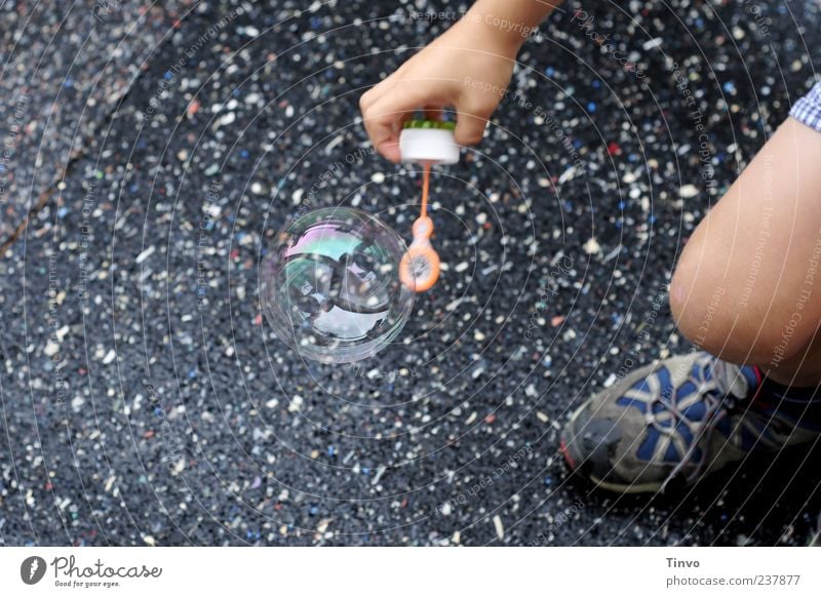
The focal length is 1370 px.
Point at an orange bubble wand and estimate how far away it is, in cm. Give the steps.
Position in the image: (421, 247)
Edge pixels: (418, 291), (428, 161)
Size in the image = √((428 − 418)² + (291 − 161)²) = 130 px
Real size ≈ 8.9 cm
Depth = focal length × real size ÷ size in the image = 1370 × 8.9 ÷ 130 = 93.8 cm
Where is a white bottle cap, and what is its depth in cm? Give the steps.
Position in the image: (428, 142)
Edge pixels: (399, 137), (458, 146)
Size in the image = √((458 − 399)² + (146 − 137)²) = 60 px
Real size ≈ 3.5 cm
Depth = focal length × real size ÷ size in the image = 1370 × 3.5 ÷ 60 = 79.9 cm
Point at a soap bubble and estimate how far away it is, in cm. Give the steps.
Position in the image: (336, 285)
Edge pixels: (327, 209), (344, 361)
Size in the image = √((344 − 327)² + (361 − 209)²) = 153 px
Real size ≈ 9.8 cm
Depth = focal length × real size ÷ size in the image = 1370 × 9.8 ÷ 153 = 87.8 cm
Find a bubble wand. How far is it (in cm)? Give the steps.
Position in the image: (426, 153)
Edge pixels: (418, 290), (430, 120)
Size in the image = √((430 − 418)² + (290 − 120)²) = 170 px
Real size ≈ 10.2 cm
Depth = focal length × real size ÷ size in the image = 1370 × 10.2 ÷ 170 = 82.2 cm
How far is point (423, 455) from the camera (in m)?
0.96
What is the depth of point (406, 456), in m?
0.96
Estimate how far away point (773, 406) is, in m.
0.92
